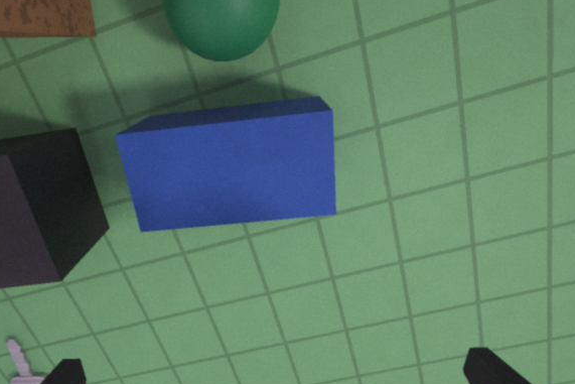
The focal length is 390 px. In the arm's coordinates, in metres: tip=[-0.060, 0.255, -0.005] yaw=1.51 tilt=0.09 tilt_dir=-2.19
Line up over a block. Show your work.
Block: at (232, 164)
Spot straight below the gripper: (275, 233)
Offset right in the picture ~ -0.017 m
Offset up in the picture ~ 0.046 m
Picture right, in the arm's axes = (cos(yaw), sin(yaw)) = (cos(1.51), sin(1.51)) = (0.061, 0.998)
Picture up, in the arm's axes = (-sin(yaw), cos(yaw)) = (-0.998, 0.061)
Move = offset right * picture right + offset up * picture up = -0.017 * (0.061, 0.998) + 0.046 * (-0.998, 0.061) = (-0.047, -0.014) m
New position = tip + move = (-0.060, 0.255) + (-0.047, -0.014) = (-0.107, 0.241) m
Length of the move = sqrt((-0.047)**2 + (-0.014)**2) = 0.049 m
Lined up before the move (within 0.02 m)? 0.049 >= 0.02, so no
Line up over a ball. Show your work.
Ball: at (221, 6)
Spot straight below the gripper: (275, 233)
Offset right in the picture ~ -0.019 m
Offset up in the picture ~ 0.093 m
Picture right, in the arm's axes = (cos(yaw), sin(yaw)) = (cos(1.51), sin(1.51)) = (0.061, 0.998)
Picture up, in the arm's axes = (-sin(yaw), cos(yaw)) = (-0.998, 0.061)
Move = offset right * picture right + offset up * picture up = -0.019 * (0.061, 0.998) + 0.093 * (-0.998, 0.061) = (-0.094, -0.013) m
New position = tip + move = (-0.060, 0.255) + (-0.094, -0.013) = (-0.154, 0.242) m
Length of the move = sqrt((-0.094)**2 + (-0.013)**2) = 0.095 m
Lined up before the move (within 0.02 m)? 0.095 >= 0.02, so no
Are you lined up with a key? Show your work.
Key: at (25, 371)
Spot straight below the gripper: (275, 233)
Offset right in the picture ~ -0.148 m
Offset up in the picture ~ -0.090 m
Picture right, in the arm's axes = (cos(yaw), sin(yaw)) = (cos(1.51), sin(1.51)) = (0.061, 0.998)
Picture up, in the arm's axes = (-sin(yaw), cos(yaw)) = (-0.998, 0.061)
Move = offset right * picture right + offset up * picture up = -0.148 * (0.061, 0.998) + (-0.090) * (-0.998, 0.061) = (0.081, -0.153) m
New position = tip + move = (-0.060, 0.255) + (0.081, -0.153) = (0.021, 0.102) m
Length of the move = sqrt(0.081**2 + (-0.153)**2) = 0.173 m
Lined up (within 0.02 m)? 0.173 >= 0.02, so no
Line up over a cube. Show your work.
Cube: at (2, 211)
Spot straight below the gripper: (275, 233)
Offset right in the picture ~ -0.097 m
Offset up in the picture ~ 0.031 m
Picture right, in the arm's axes = (cos(yaw), sin(yaw)) = (cos(1.51), sin(1.51)) = (0.061, 0.998)
Picture up, in the arm's axes = (-sin(yaw), cos(yaw)) = (-0.998, 0.061)
Move = offset right * picture right + offset up * picture up = -0.097 * (0.061, 0.998) + 0.031 * (-0.998, 0.061) = (-0.037, -0.095) m
New position = tip + move = (-0.060, 0.255) + (-0.037, -0.095) = (-0.097, 0.160) m
Length of the move = sqrt((-0.037)**2 + (-0.095)**2) = 0.102 m
Lined up before the move (within 0.02 m)? 0.102 >= 0.02, so no
